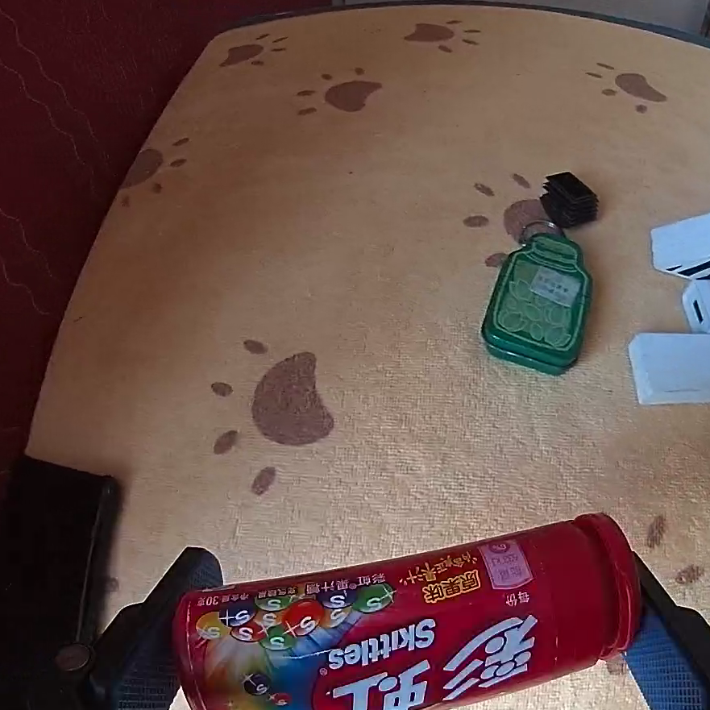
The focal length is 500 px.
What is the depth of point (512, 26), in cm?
33.2
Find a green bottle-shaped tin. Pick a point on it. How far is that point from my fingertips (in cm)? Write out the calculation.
Where the fingertips would meet: at (408, 544), depth ≈ 13.1 cm
Green bottle-shaped tin: at (539, 302), depth ≈ 20.8 cm
Forward = object depth - fingertip depth = 20.8 - 13.1 = 7.7 cm
Right of the fingertips ≈ 5.7 cm
Down from the fingertips ≈ -8.4 cm
Distance = √(forward² + right² + down²) = √(7.7² + 5.7² + (-8.4)²) = 12.7 cm
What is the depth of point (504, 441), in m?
0.208
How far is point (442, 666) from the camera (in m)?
0.084
